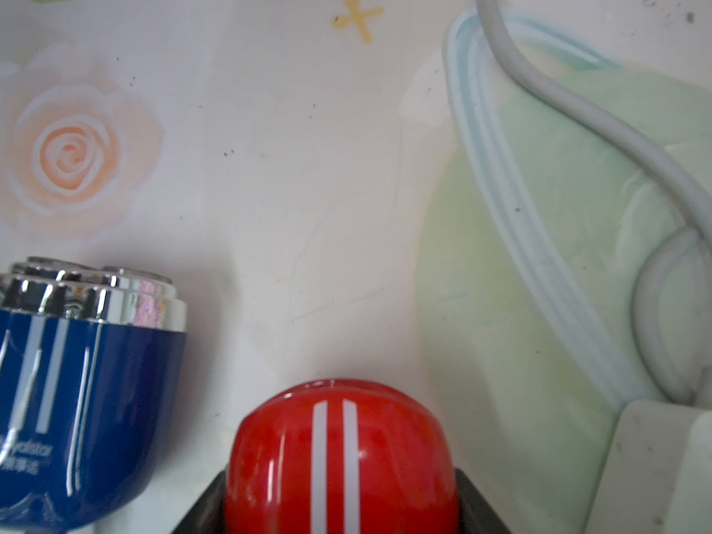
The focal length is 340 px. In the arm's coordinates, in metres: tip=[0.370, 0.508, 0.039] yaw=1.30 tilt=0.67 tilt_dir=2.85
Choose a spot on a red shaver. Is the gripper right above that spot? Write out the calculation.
Red shaver: pixel (337, 461)
Going straight down, the gripper lands at: (342, 484)
Error right in the picture ≈ -0.001 m
Error up in the picture ≈ 0.012 m
Picture right, in the arm's axes = (cos(yaw), sin(yaw)) = (cos(1.30), sin(1.30)) = (0.267, 0.964)
Picture up, in the arm's axes = (-sin(yaw), cos(yaw)) = (-0.964, 0.267)
Move = error right × picture right + error up × picture up = -0.001 × (0.267, 0.964) + 0.012 × (-0.964, 0.267) = (-0.012, 0.002) m
Target = tip + move = (0.370, 0.508) + (-0.012, 0.002) = (0.358, 0.510) m
Length of the move = √((-0.012)² + 0.002²) = 0.012 m
Lined up (within 0.02 m)? 0.012 < 0.02, so yes
